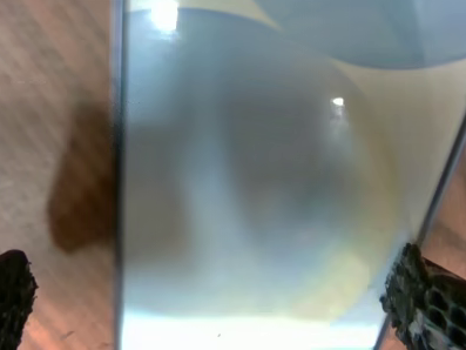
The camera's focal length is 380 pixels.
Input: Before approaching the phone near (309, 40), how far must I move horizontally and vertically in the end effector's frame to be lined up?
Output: right: 1.9 centimeters, then up: 5.6 centimeters
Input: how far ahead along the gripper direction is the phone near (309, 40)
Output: 0.6 centimeters
